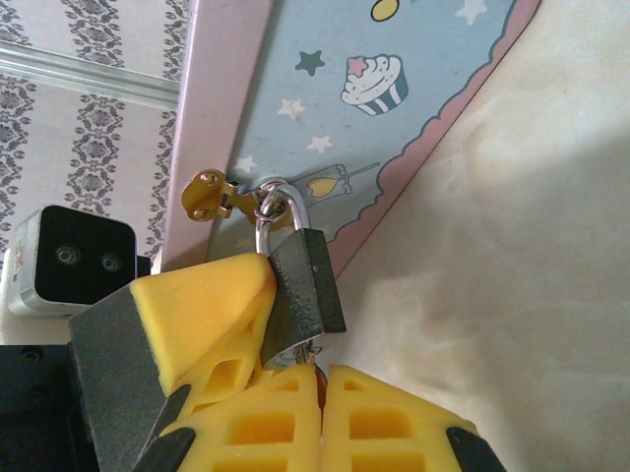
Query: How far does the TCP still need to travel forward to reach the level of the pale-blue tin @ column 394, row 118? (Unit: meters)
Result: 0.043m.
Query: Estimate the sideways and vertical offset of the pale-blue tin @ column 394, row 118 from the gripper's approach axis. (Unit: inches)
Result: Right by 0.8in; up by 2.2in.
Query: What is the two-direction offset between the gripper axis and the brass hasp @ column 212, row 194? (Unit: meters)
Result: Left by 0.031m; up by 0.034m.
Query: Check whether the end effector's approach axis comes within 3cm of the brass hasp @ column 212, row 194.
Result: No.
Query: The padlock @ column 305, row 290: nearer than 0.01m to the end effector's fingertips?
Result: No.
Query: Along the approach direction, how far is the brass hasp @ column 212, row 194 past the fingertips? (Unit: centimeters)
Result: 4.2cm.
